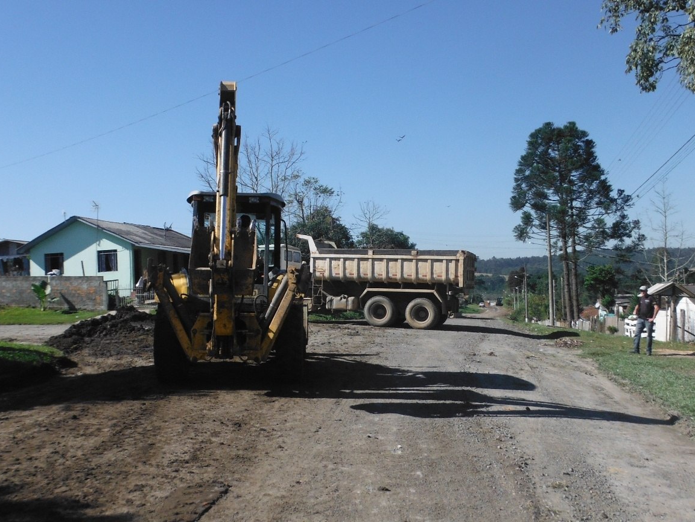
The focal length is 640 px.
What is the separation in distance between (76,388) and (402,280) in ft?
49.2

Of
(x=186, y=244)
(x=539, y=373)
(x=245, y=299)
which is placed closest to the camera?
(x=245, y=299)

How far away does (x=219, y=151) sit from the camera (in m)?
9.65

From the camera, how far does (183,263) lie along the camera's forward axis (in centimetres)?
3839

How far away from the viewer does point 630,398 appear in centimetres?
1022

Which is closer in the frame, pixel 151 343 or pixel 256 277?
pixel 256 277

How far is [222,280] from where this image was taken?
346 inches

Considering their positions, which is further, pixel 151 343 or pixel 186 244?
pixel 186 244

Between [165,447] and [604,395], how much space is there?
7246mm

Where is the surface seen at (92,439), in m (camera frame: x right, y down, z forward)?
(-2.59, 1.81, 6.41)

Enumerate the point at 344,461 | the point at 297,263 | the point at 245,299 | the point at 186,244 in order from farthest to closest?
the point at 186,244
the point at 297,263
the point at 245,299
the point at 344,461

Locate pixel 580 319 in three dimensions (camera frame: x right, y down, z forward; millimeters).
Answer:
(17861, 4520, 49367)

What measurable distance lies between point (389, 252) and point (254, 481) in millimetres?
18310

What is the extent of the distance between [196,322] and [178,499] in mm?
4327

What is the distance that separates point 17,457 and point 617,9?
1766 centimetres

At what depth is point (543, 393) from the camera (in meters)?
10.2

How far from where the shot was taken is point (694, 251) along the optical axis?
161 ft

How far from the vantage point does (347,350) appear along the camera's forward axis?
15294 mm

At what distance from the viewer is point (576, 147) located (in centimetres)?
4416

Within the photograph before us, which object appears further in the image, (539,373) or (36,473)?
(539,373)

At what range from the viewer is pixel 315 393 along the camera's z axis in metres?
9.52

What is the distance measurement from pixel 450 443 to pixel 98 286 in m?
21.6

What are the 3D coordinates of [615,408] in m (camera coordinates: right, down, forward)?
(3.87, 2.12, 9.30)
